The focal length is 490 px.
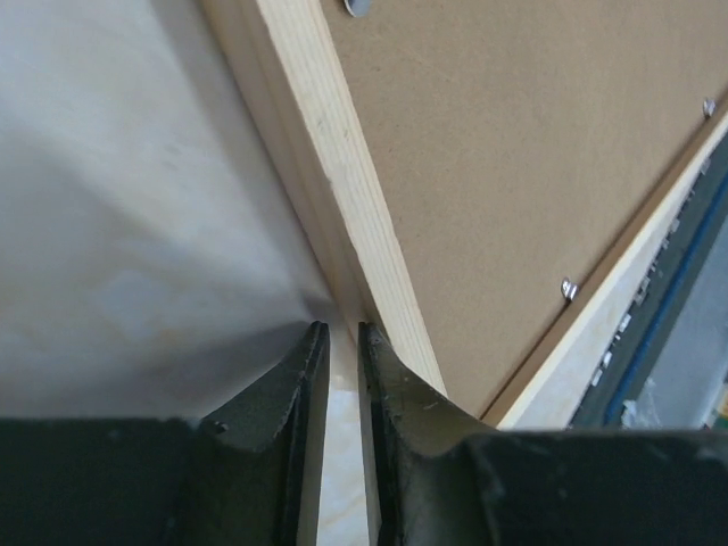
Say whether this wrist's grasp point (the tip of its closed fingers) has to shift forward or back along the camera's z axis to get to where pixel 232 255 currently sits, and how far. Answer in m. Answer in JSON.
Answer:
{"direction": "back", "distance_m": 0.025}

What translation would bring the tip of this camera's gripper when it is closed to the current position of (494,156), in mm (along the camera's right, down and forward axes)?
(57, -64, 43)

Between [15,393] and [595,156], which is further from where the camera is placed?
[595,156]

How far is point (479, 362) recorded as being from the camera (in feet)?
0.753

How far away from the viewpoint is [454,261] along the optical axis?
19.1cm

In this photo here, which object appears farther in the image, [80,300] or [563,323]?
[563,323]

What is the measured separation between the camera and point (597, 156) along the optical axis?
258 mm

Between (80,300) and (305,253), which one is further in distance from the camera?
(305,253)

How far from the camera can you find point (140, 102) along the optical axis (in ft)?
0.322

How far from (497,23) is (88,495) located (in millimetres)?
183

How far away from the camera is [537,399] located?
29.9cm

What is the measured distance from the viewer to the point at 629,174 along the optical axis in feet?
0.976

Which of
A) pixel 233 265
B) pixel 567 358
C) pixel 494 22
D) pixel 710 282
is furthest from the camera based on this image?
pixel 710 282

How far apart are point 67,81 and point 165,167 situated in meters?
0.024

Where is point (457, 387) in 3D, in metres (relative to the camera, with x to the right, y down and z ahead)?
(0.041, 0.051, 0.220)

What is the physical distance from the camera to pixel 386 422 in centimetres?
8.0

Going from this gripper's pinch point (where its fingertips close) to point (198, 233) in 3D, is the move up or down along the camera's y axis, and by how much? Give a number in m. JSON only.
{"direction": "up", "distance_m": 0.029}

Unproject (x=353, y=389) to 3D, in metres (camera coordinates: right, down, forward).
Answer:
(-0.004, 0.041, 0.173)

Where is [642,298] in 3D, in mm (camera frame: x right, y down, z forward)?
(216, 20, 391)

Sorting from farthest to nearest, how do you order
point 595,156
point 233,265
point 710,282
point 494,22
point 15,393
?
point 710,282 → point 595,156 → point 494,22 → point 233,265 → point 15,393

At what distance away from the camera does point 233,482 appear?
0.040 meters

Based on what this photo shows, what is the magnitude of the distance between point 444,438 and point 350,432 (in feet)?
0.377

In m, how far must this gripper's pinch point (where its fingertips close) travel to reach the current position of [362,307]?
0.011

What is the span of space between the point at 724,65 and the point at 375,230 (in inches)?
14.61

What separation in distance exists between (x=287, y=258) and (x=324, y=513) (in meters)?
0.104

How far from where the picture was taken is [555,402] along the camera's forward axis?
0.321 metres

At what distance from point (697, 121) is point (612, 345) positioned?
173mm
